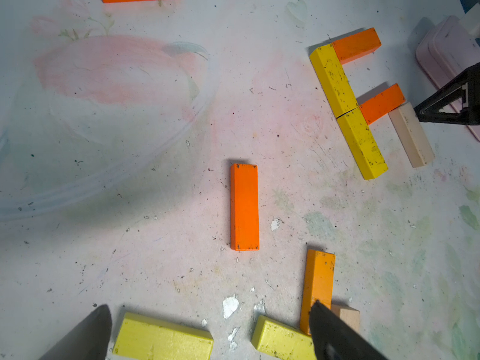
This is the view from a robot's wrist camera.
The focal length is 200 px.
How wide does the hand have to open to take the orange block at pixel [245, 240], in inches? 1.2 inches
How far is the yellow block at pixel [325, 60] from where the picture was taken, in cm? 26.5 centimeters
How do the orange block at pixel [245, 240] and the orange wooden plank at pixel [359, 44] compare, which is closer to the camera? The orange block
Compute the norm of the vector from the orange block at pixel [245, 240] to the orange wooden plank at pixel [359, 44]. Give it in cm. 30.3 centimeters
